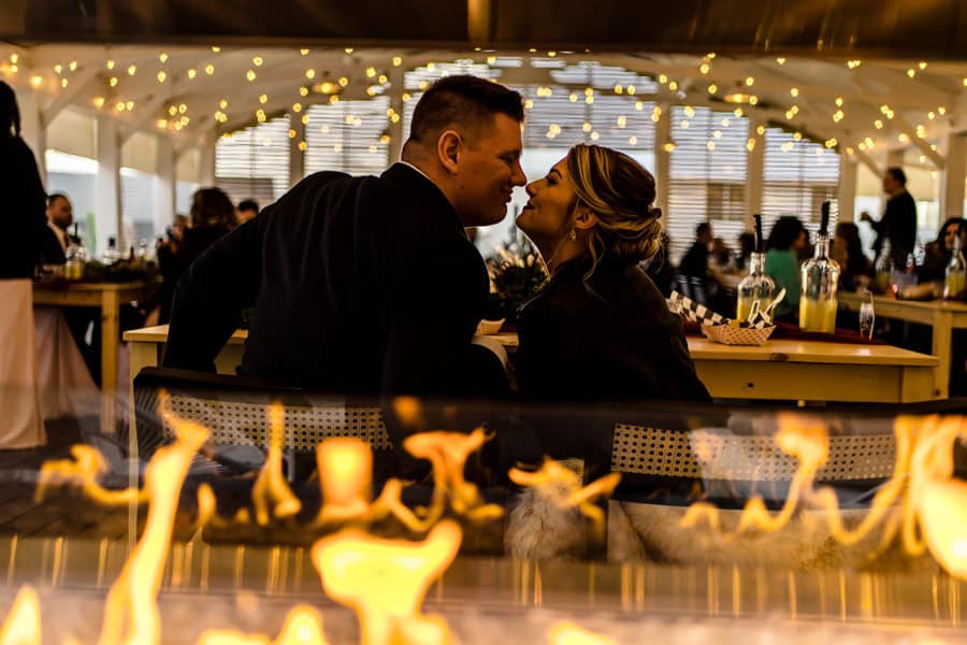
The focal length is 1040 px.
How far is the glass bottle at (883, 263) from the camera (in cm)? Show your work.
Opposite edges: (884, 239), (884, 292)
True size ≈ 30.7 cm
Size in the image = 292 - 239 = 53 px
Distance = focal length × true size / size in the image = 1040 × 30.7 / 53 = 602.4 cm
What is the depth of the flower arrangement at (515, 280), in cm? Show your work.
Opposite edges: (511, 227), (511, 321)
True size ≈ 29.3 cm
Size in the image = 321 - 227 = 94 px
Distance = focal length × true size / size in the image = 1040 × 29.3 / 94 = 324.2 cm
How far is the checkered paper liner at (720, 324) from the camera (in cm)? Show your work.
Opposite edges: (667, 304), (775, 326)
True size ≈ 31.0 cm
Size in the image = √((775 - 667)² + (326 - 304)²) = 110 px
Distance = focal length × true size / size in the image = 1040 × 31.0 / 110 = 293.1 cm
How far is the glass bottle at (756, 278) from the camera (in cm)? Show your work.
Opposite edges: (754, 214), (748, 322)
True size ≈ 32.9 cm
Size in the image = √((754 - 748)² + (322 - 214)²) = 108 px
Distance = focal length × true size / size in the image = 1040 × 32.9 / 108 = 316.8 cm
